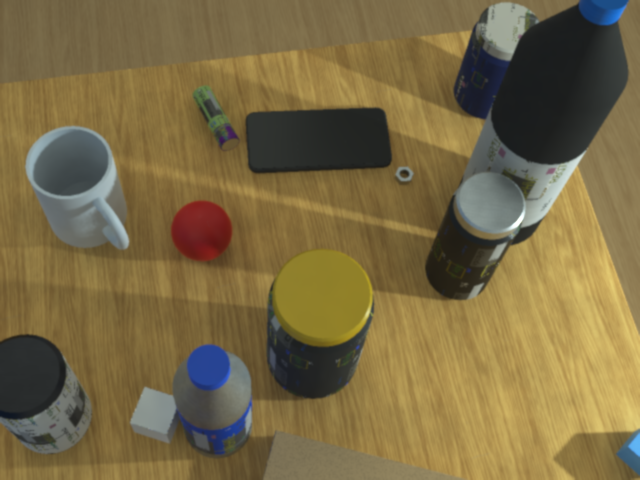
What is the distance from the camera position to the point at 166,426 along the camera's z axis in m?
0.735

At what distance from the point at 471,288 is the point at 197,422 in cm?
28.9

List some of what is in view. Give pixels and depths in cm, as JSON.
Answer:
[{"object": "battery", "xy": [215, 118], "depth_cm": 88.6}, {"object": "bottle", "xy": [553, 103], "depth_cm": 65.7}]

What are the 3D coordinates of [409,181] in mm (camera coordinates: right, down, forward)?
(89, -58, 884)

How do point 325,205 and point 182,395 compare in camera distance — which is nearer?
point 182,395

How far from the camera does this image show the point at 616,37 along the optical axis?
0.632 meters

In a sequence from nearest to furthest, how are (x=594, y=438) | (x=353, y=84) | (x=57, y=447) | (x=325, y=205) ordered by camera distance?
(x=57, y=447) → (x=594, y=438) → (x=325, y=205) → (x=353, y=84)

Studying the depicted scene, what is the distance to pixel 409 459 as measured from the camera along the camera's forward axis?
2.521 feet

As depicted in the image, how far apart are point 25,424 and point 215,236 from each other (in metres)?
0.234

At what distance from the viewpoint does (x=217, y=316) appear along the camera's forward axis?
815 mm

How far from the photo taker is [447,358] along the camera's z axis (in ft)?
2.662

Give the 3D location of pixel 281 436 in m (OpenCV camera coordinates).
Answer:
(-0.033, 0.166, 0.748)

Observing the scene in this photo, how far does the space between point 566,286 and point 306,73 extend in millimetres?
348

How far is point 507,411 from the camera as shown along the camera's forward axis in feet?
2.601

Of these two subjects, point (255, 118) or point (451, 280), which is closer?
point (451, 280)

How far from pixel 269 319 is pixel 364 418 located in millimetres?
155

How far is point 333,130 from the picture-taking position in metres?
0.903

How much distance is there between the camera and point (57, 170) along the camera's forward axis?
826 millimetres
